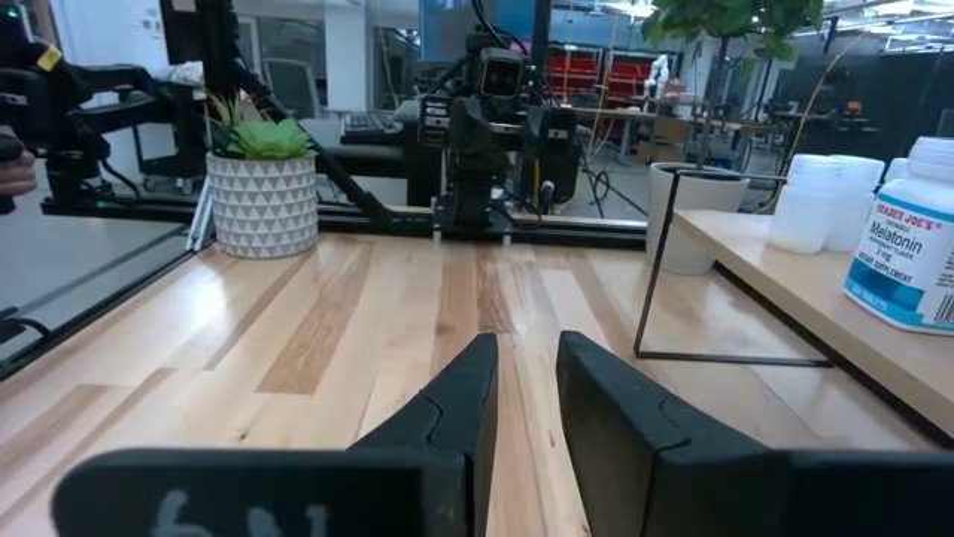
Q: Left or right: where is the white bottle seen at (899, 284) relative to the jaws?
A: right
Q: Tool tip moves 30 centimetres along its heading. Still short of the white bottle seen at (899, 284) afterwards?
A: nope
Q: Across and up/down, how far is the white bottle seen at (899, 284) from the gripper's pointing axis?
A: right 19.1 centimetres / down 3.1 centimetres
